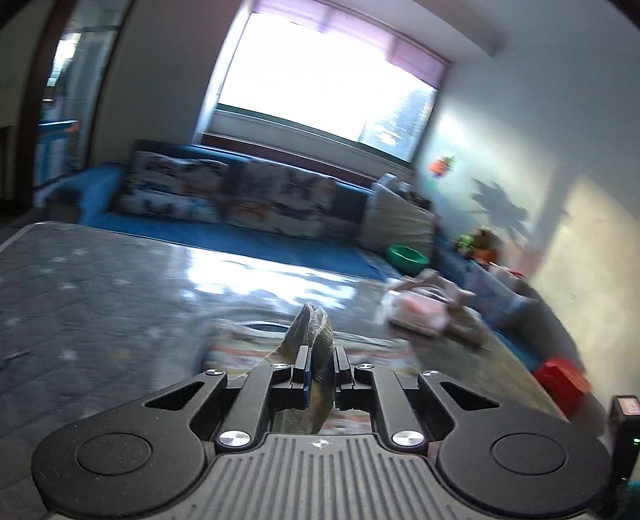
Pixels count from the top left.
For the log: distance between pixel [312, 43] and pixel [382, 133], in metres? Roughly is fine. Number only. -> 1.2
Depth to pixel [363, 315], please. Give it in metres. Roughly is fine. Number only. -> 0.6
farther from camera: pixel [382, 133] than pixel [312, 43]? Write 1 for yes and 0 for no. -> 1
